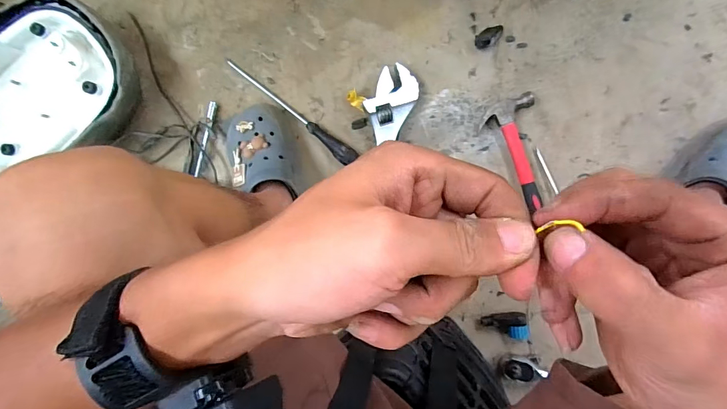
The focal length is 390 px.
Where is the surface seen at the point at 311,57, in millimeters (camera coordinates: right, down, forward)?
(-91, -255, 669)

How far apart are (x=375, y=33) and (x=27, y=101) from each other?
0.585 meters

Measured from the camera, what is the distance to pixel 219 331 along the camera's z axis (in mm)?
160

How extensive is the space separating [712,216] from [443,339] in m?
0.439

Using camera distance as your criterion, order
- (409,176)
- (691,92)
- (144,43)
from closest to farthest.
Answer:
(409,176)
(691,92)
(144,43)

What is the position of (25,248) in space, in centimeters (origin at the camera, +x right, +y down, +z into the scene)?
(-19.2, 2.5, 22.0)

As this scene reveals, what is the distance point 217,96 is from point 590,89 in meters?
0.626

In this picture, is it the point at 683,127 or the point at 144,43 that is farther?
the point at 144,43

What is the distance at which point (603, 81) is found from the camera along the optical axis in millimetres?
620

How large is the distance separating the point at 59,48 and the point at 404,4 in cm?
56.6

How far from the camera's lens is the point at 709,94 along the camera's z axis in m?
0.608

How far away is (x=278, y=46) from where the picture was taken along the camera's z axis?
2.224 feet

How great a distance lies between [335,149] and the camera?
646 mm

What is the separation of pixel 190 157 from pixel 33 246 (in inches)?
18.94

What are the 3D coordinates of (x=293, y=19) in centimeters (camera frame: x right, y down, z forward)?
(-12.3, -32.3, 67.6)

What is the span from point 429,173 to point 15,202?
24.0cm

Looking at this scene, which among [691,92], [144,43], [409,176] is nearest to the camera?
[409,176]

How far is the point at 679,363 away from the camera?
4.94 inches

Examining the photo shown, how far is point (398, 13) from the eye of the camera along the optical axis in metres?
0.658

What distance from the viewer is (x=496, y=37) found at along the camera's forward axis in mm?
634

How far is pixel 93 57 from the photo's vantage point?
64.1cm

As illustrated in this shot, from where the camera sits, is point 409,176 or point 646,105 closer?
point 409,176
